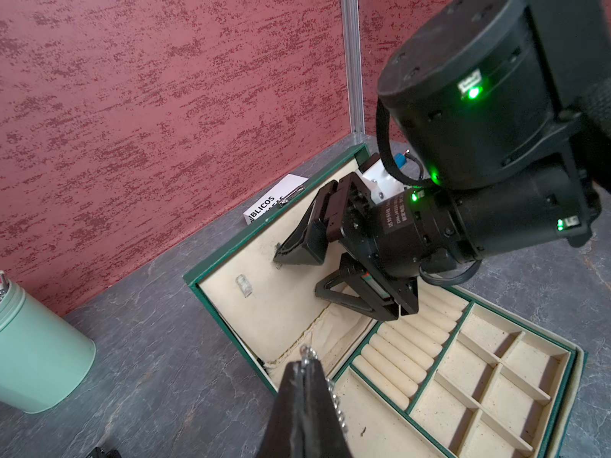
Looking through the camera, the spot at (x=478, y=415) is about 228mm away.
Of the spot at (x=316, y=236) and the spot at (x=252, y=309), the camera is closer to the spot at (x=316, y=236).
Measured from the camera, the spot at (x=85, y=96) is 424mm away.
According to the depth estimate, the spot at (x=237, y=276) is 234mm from the camera.
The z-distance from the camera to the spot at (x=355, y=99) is 824mm.
